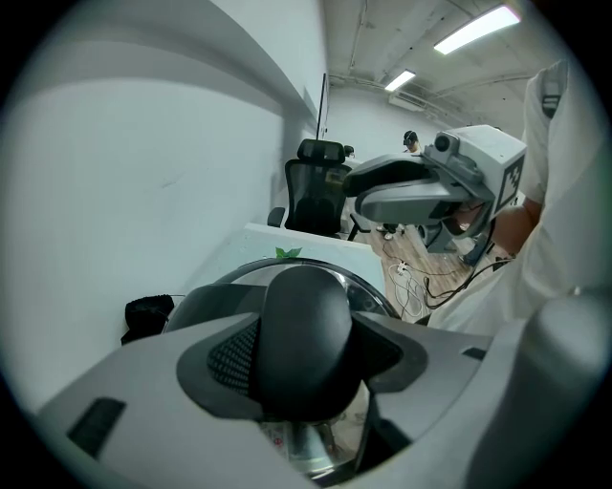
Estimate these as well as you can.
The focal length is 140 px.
Pixel (x=423, y=136) is how far from the camera?
=> ~3253 mm
Depth estimate for pixel (x=395, y=212), please.
=> ~100 mm
Out of pixel (x=360, y=113) and pixel (x=340, y=330), which one is the farther away?
=> pixel (x=360, y=113)
Camera distance of pixel (x=335, y=119)?
=> ~3492 mm
Please tell me the depth of pixel (x=246, y=130) as seen from the camera.
=> ~584 mm
what depth is pixel (x=325, y=195) at
=> ~1093 mm
How far apart, point to point, are pixel (x=423, y=136) and pixel (x=340, y=330)?
=> ~6114 mm
